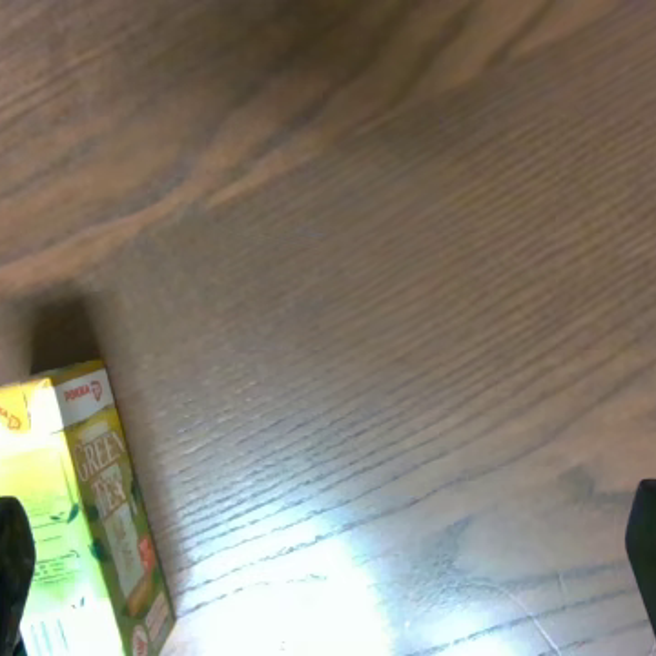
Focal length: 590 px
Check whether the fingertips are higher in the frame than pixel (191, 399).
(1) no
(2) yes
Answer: (1)
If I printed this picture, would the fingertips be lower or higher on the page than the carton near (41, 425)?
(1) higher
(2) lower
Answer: (2)
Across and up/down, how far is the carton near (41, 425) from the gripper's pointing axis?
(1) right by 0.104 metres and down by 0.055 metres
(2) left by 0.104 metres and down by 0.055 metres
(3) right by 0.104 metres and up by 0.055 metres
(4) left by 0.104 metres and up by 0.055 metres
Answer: (2)
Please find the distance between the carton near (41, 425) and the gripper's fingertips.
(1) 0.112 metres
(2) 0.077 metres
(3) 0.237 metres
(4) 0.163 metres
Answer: (4)
